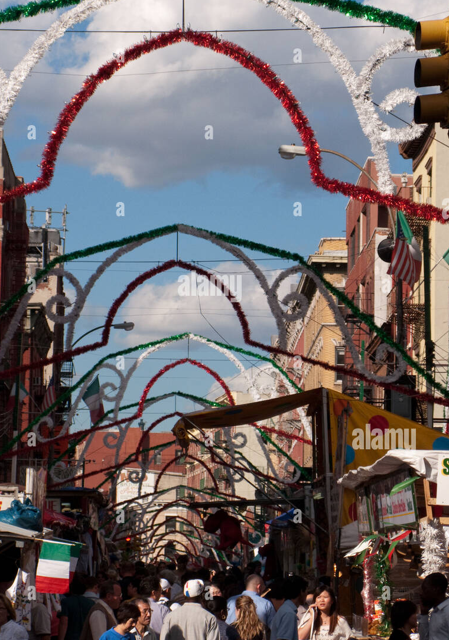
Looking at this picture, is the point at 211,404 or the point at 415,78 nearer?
the point at 415,78

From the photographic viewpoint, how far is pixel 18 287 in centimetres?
5774

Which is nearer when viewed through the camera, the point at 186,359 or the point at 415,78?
the point at 415,78

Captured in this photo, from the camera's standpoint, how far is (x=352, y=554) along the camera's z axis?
15.0 metres

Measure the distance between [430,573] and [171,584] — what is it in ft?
32.3

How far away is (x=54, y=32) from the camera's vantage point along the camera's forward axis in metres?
13.7

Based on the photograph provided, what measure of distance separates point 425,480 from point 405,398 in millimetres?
22725

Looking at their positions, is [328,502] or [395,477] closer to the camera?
[395,477]

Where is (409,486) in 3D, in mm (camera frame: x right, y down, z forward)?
(2158, 1951, 13266)

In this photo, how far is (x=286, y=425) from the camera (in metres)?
70.2

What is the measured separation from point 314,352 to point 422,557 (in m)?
65.7

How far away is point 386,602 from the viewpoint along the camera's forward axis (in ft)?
48.8

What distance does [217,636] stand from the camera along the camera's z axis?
10375 millimetres

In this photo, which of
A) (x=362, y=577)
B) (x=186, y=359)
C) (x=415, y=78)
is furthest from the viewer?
(x=186, y=359)

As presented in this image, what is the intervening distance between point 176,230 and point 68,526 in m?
10.5

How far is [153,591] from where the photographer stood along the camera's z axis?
52.0ft

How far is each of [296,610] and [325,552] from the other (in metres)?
11.8

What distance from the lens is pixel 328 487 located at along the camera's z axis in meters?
20.1

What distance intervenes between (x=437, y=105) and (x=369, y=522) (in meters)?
9.61

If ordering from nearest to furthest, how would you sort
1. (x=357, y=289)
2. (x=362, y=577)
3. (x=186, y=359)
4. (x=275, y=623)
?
1. (x=275, y=623)
2. (x=362, y=577)
3. (x=186, y=359)
4. (x=357, y=289)

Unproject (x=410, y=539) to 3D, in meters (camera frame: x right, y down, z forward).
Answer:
(2.32, 2.74, 14.12)

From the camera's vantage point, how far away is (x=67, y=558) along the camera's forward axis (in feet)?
42.3

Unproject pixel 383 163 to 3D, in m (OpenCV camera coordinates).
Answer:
(1.81, -1.78, 12.90)
